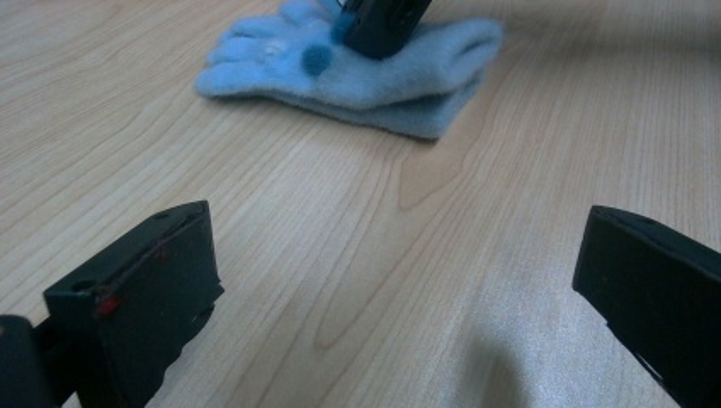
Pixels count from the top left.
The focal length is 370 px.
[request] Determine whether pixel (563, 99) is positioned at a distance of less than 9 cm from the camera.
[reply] No
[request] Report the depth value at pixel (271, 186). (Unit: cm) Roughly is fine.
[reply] 15 cm
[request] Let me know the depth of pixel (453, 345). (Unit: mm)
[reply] 111 mm
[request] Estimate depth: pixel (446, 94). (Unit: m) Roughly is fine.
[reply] 0.16 m
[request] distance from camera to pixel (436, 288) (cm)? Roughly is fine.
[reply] 12 cm
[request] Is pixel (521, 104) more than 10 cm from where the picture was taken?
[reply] Yes
